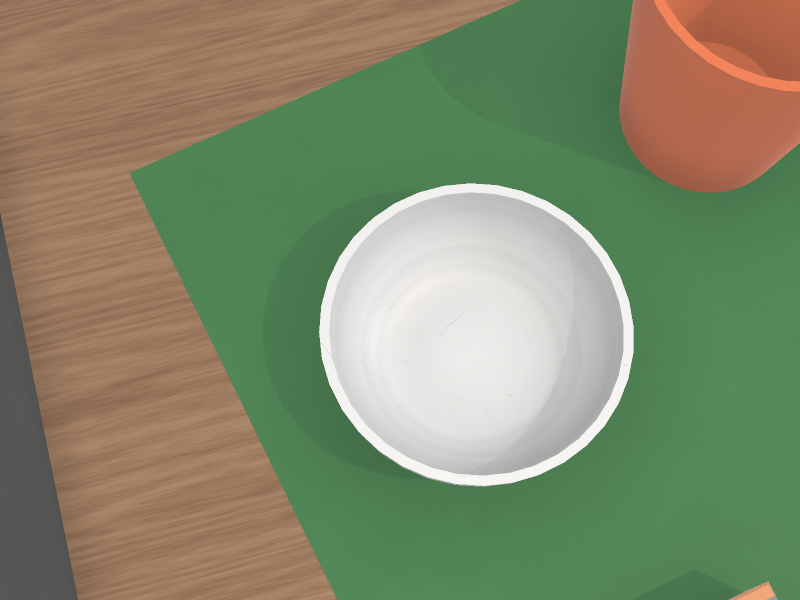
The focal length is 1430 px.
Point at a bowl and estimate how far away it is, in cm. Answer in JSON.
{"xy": [476, 334], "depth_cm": 46.0}
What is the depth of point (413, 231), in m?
0.454
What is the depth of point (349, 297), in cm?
44.6
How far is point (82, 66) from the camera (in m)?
1.336
